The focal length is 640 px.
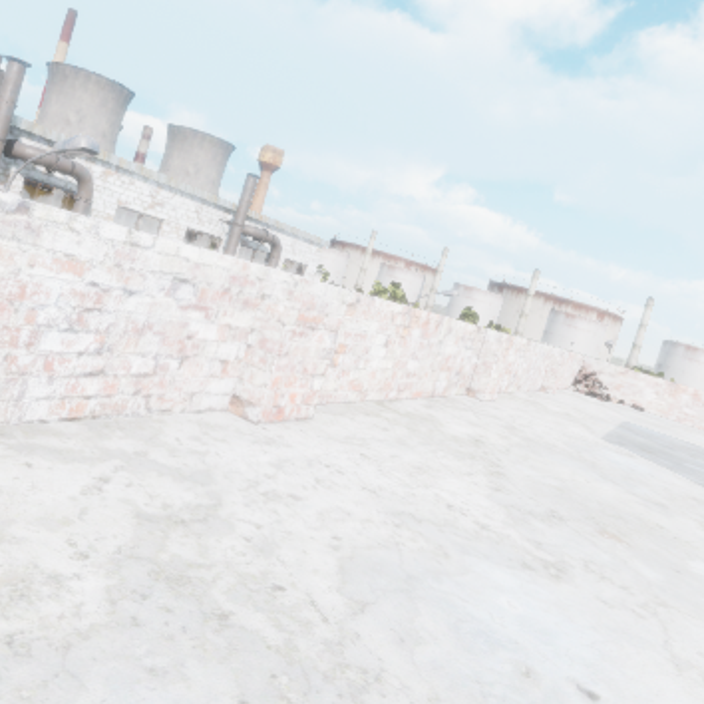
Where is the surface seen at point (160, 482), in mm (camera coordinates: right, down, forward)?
(-670, 440, 2211)

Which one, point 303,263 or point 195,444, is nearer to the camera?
point 195,444

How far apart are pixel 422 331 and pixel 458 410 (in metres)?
0.94

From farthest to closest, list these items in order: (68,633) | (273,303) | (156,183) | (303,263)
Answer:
1. (303,263)
2. (156,183)
3. (273,303)
4. (68,633)

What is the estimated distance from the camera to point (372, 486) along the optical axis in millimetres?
2961

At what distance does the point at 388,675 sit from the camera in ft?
5.16

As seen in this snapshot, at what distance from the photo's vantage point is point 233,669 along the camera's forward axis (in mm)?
1397

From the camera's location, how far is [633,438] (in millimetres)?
8446

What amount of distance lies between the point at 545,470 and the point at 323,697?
347cm

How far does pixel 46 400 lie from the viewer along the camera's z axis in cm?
237

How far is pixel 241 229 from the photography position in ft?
104

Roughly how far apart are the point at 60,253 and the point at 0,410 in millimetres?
595

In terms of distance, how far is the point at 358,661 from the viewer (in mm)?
1586

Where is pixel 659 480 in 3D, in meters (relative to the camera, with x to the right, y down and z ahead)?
(2.56, 1.04, 5.73)

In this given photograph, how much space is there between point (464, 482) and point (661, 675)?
155 cm

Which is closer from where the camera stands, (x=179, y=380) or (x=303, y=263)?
(x=179, y=380)

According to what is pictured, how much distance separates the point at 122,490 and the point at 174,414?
3.34 feet

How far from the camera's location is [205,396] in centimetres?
322

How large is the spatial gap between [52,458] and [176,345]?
35.6 inches

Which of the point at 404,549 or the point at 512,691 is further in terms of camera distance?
the point at 404,549

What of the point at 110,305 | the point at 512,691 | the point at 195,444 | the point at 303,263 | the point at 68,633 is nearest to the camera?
the point at 68,633

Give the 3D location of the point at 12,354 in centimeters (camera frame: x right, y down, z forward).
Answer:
(-120, 1, 217)

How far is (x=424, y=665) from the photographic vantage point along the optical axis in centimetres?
167
